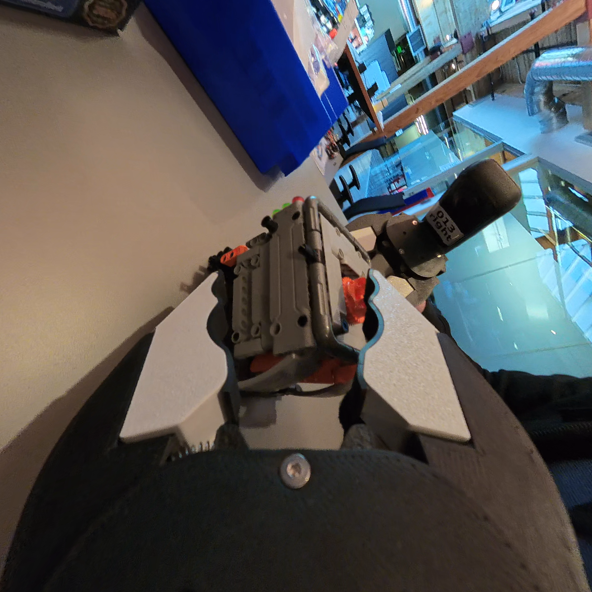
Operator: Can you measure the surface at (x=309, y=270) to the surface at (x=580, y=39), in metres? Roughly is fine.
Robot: 4.63 metres
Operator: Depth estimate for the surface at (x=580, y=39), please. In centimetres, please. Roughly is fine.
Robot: 257 centimetres
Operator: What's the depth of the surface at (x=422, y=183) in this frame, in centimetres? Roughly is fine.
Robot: 449 centimetres
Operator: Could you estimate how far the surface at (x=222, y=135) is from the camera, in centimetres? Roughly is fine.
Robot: 27 centimetres
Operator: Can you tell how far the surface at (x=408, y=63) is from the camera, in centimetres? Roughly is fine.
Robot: 494 centimetres
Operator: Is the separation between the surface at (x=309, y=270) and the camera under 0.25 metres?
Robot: yes
